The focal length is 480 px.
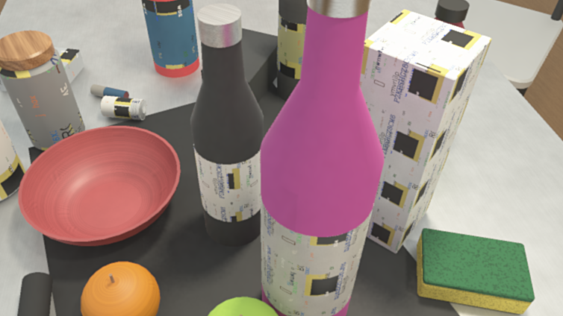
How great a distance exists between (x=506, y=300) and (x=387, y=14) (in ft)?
1.755

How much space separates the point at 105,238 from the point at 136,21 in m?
0.474

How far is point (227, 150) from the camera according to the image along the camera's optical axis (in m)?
0.375

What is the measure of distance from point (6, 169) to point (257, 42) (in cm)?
34.1

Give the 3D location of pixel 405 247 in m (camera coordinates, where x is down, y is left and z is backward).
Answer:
(0.088, -0.121, -0.472)

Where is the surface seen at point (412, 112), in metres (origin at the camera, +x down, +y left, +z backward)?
(-0.034, -0.097, -0.358)

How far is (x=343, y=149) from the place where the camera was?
25.9cm

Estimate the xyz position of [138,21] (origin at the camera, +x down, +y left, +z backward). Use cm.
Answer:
(-22.4, 23.4, -77.7)

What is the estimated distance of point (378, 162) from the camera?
0.280 m

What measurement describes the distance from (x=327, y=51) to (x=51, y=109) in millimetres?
393

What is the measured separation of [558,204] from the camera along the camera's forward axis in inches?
20.33

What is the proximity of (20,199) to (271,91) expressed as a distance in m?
0.335

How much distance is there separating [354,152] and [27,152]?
448 millimetres

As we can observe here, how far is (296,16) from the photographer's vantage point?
0.542 meters

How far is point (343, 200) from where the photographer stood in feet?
0.892

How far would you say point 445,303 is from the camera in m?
0.429

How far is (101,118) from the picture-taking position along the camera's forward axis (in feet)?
1.970

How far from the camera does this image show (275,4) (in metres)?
0.826
